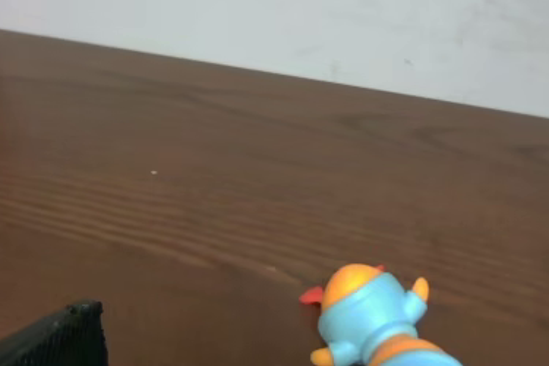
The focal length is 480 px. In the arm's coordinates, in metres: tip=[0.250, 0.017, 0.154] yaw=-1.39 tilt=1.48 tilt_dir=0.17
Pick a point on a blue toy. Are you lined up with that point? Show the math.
Blue toy: pixel (381, 340)
Spot straight below the gripper: below the picture
Offset right in the picture ≈ 0.047 m
Offset up in the picture ≈ 0.100 m
Picture right, in the arm's axes = (cos(yaw), sin(yaw)) = (cos(-1.39), sin(-1.39)) = (0.180, -0.984)
Picture up, in the arm's axes = (-sin(yaw), cos(yaw)) = (0.984, 0.180)
Move = offset right × picture right + offset up × picture up = 0.047 × (0.180, -0.984) + 0.100 × (0.984, 0.180) = (0.107, -0.028) m
New position = tip + move = (0.250, 0.017) + (0.107, -0.028) = (0.357, -0.011) m
Length of the move = √(0.107² + (-0.028)²) = 0.111 m
Lined up (within 0.02 m)? 0.111 ≥ 0.02, so no
